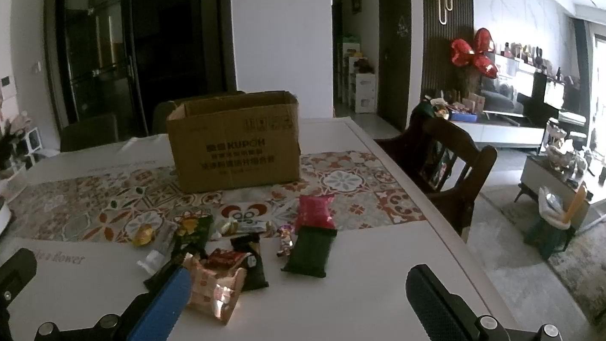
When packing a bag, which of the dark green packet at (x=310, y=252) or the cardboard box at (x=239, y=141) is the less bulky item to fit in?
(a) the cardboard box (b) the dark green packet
b
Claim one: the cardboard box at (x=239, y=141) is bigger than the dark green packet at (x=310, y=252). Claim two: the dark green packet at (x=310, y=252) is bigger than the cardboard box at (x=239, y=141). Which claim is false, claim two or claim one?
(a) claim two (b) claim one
a
